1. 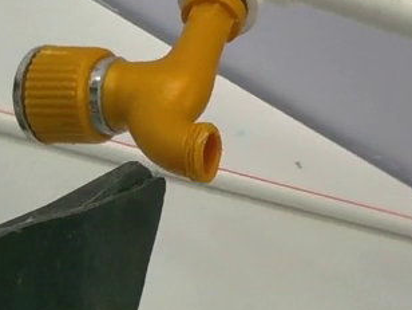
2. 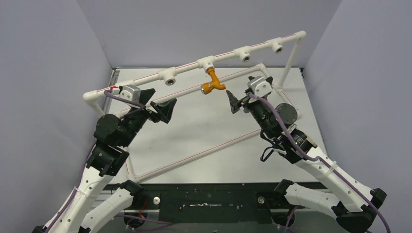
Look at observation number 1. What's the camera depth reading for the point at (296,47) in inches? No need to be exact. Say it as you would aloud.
Twenty-eight inches
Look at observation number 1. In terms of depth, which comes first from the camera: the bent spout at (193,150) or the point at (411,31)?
The bent spout at (193,150)
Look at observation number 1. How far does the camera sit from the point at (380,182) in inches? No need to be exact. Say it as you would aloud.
Twenty-eight inches
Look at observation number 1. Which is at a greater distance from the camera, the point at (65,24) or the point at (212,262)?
The point at (65,24)
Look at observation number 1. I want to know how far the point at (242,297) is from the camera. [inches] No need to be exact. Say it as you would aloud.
Twenty-three inches
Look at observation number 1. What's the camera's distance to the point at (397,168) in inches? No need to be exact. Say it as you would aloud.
Twenty-eight inches
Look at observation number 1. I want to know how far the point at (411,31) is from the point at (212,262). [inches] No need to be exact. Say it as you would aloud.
Fifteen inches
